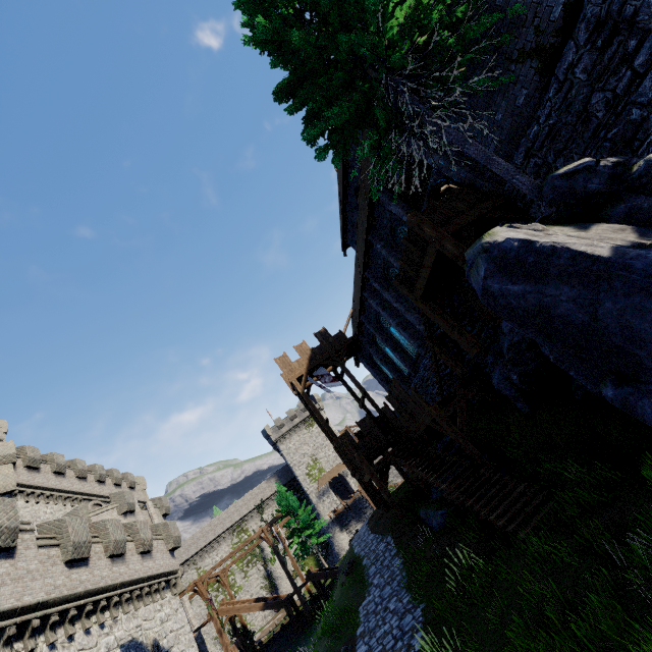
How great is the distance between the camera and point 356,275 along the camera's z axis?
25.1m

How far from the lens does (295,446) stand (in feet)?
183

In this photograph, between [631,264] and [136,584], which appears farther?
[136,584]

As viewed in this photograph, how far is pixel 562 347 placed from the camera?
21.5 feet

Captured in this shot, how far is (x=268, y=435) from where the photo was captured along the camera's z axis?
56.2 metres

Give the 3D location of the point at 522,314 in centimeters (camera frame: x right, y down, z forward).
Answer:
(369, -22, 613)

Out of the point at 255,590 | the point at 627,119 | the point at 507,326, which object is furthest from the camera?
the point at 255,590

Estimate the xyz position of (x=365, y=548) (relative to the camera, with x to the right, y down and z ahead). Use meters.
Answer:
(2.21, 12.53, 18.34)

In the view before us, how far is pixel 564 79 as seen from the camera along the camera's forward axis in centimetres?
760

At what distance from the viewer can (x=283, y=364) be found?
86.8 feet

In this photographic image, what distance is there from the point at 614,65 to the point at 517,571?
11.9 metres

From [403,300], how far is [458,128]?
32.2 feet

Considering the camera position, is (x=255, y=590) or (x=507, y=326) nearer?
(x=507, y=326)

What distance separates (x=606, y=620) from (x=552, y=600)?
128cm

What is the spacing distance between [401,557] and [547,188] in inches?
557

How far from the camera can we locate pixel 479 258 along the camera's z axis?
625cm

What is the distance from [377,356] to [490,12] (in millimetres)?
20754

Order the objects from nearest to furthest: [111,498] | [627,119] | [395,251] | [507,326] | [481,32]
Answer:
[627,119], [481,32], [507,326], [395,251], [111,498]

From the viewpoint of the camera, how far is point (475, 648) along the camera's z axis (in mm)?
7438

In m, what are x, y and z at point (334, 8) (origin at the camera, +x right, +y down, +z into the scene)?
(0.20, -7.34, 7.54)

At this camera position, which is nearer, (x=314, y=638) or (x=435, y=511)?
(x=435, y=511)

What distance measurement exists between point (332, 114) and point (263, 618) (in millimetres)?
61135

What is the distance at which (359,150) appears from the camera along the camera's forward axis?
26.5 feet
